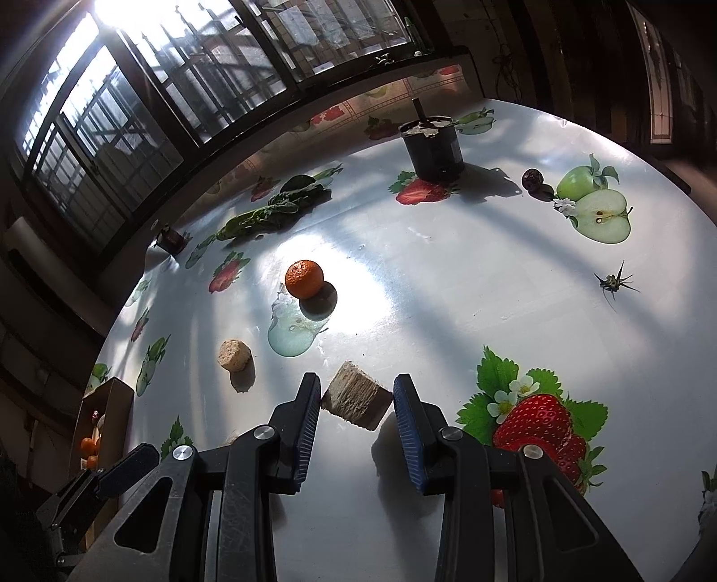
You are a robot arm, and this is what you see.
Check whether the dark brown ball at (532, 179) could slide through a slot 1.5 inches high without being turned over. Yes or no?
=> yes
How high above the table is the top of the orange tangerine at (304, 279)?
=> about 1.0 inches
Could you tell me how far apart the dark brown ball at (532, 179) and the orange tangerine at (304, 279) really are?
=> about 8.5 inches
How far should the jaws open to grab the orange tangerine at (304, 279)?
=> about 1.3 inches
